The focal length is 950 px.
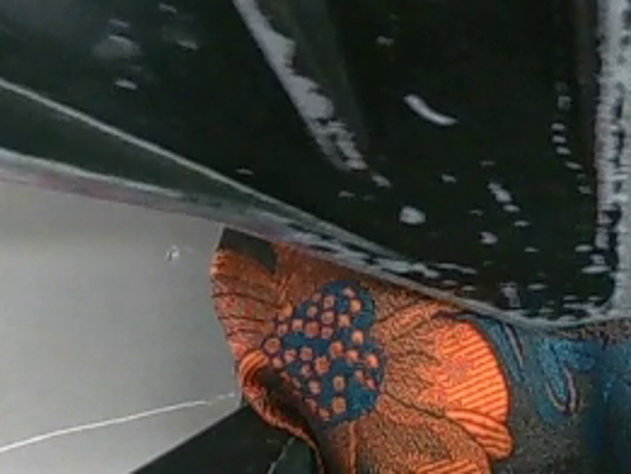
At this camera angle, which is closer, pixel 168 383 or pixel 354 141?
pixel 354 141

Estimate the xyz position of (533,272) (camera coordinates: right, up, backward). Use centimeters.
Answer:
(2.1, -0.3, -8.8)

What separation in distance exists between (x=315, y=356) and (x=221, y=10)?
0.139 feet

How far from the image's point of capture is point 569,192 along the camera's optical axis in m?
0.078

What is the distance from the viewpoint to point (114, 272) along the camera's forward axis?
158 millimetres

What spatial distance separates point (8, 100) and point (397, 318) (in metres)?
0.042

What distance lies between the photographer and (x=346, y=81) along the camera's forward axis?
0.070 metres

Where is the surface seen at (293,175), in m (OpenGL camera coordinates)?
(-0.002, 0.005, -0.078)

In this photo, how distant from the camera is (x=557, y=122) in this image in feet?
0.235

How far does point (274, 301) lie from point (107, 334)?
0.070 meters

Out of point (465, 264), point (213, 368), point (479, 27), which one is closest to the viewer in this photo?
point (479, 27)

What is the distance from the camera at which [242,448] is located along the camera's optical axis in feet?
0.318

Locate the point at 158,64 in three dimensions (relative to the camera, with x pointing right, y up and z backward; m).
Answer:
(-0.011, 0.012, -0.068)

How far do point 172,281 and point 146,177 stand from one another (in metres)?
0.084

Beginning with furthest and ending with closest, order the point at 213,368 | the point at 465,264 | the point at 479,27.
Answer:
the point at 213,368, the point at 465,264, the point at 479,27

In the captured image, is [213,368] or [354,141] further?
[213,368]

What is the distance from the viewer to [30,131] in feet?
0.228

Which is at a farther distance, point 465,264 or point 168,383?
point 168,383

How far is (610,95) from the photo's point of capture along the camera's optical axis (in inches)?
2.67

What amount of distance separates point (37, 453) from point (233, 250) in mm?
84

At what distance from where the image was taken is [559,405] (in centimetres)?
9.1

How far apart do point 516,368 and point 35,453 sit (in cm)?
10.4

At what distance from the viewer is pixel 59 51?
0.067 meters
